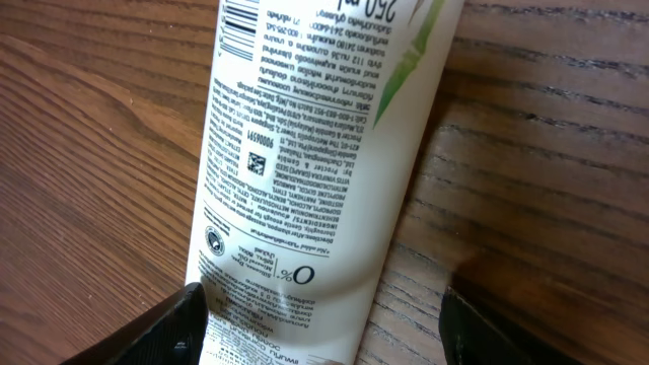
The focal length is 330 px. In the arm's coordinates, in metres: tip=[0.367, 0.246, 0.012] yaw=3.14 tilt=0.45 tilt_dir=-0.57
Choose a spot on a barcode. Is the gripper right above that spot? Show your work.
Barcode: pixel (237, 30)
Going straight down, the gripper lands at: (320, 301)
Error right in the picture ≈ -0.007 m
Error up in the picture ≈ 0.069 m
Picture right, in the arm's axes = (cos(yaw), sin(yaw)) = (cos(3.14), sin(3.14)) = (-1.000, 0.002)
Picture up, in the arm's axes = (-sin(yaw), cos(yaw)) = (-0.002, -1.000)
Move = error right * picture right + error up * picture up = -0.007 * (-1.000, 0.002) + 0.069 * (-0.002, -1.000) = (0.007, -0.069) m
Goal = tip + move = (0.367, 0.246) + (0.007, -0.069) = (0.374, 0.177) m
Length of the move = sqrt(0.007^2 + (-0.069)^2) = 0.069 m
Lined up (within 0.02 m)? 0.069 >= 0.02, so no
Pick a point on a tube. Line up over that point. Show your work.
Tube: pixel (328, 66)
Going straight down, the gripper lands at: (320, 301)
Error right in the picture ≈ 0.011 m
Error up in the picture ≈ 0.062 m
Picture right, in the arm's axes = (cos(yaw), sin(yaw)) = (cos(3.14), sin(3.14)) = (-1.000, 0.002)
Picture up, in the arm's axes = (-sin(yaw), cos(yaw)) = (-0.002, -1.000)
Move = error right * picture right + error up * picture up = 0.011 * (-1.000, 0.002) + 0.062 * (-0.002, -1.000) = (-0.011, -0.062) m
Goal = tip + move = (0.367, 0.246) + (-0.011, -0.062) = (0.356, 0.184) m
Length of the move = sqrt((-0.011)^2 + (-0.062)^2) = 0.063 m
Lined up already (within 0.02 m)? 0.063 >= 0.02, so no
